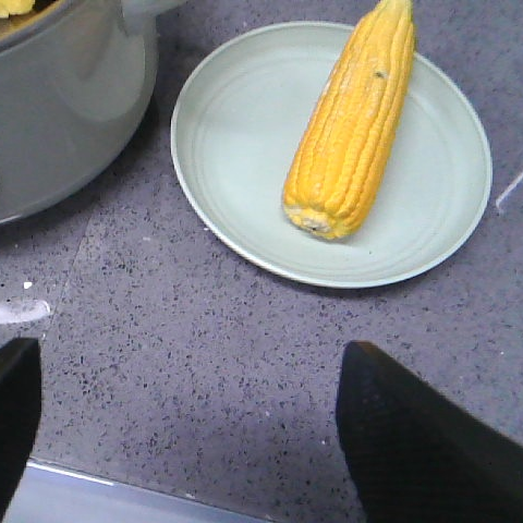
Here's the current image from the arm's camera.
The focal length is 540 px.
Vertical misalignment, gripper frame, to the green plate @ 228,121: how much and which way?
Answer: 18 mm up
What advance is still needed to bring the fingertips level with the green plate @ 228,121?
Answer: approximately 264 mm
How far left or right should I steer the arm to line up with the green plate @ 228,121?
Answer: 24 mm right
